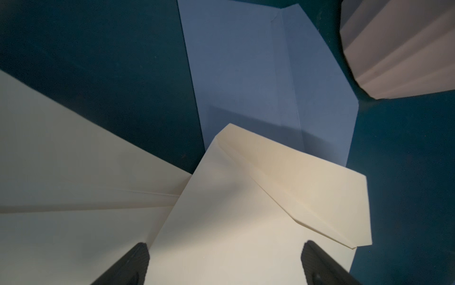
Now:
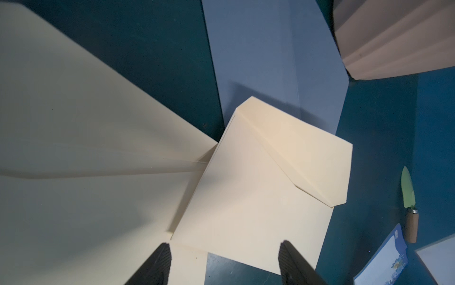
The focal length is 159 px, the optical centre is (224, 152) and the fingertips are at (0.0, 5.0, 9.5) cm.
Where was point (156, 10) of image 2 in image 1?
[136, 50]
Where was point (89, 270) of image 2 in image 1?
out of view
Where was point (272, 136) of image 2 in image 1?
[261, 166]
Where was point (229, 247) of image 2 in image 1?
out of view
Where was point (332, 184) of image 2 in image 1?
[350, 222]
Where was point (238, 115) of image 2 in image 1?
[217, 143]
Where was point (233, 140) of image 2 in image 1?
[209, 171]
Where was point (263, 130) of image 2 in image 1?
[249, 158]
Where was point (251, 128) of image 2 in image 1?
[234, 156]
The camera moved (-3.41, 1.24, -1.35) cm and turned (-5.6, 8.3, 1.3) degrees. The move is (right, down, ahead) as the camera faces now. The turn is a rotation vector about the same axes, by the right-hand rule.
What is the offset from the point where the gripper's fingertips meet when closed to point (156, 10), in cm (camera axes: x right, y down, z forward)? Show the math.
In image 1: (136, 50)
Lens distortion: small
With the camera's turn undone = (136, 50) rotated by (5.6, -8.3, -1.3) degrees = (91, 17)
Parallax in x = 91 − 156 = -65 px
Pixels from centre = 91 − 224 = -133 px
Depth = (focal length × move right − pixels from centre × move ahead) / parallax = (159 × (-3.41) − (-133) × (-1.35)) / (-65) = (-542.19 − 179.55) / (-65) = -721.74 / (-65) = 11.1 cm
Right of the camera ≈ -4.7 cm
Down from the camera ≈ -9.3 cm
Offset = (right, down, depth) − fingertips = (-4.7, -9.3, 11.1) − (0.0, 5.0, 9.5) = (-4.7, -14.3, 1.6) cm
Between the fingers? no
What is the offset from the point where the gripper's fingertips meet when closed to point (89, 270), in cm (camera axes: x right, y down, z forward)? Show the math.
In image 1: out of view, so can't triangulate
Depth by eye ≈ 9.7 cm
Right of the camera ≈ -8.2 cm
Down from the camera ≈ 6.7 cm
Offset = (right, down, depth) − fingertips = (-8.2, 6.7, 9.7) − (0.0, 5.0, 9.5) = (-8.2, 1.7, 0.2) cm
Between the fingers? no
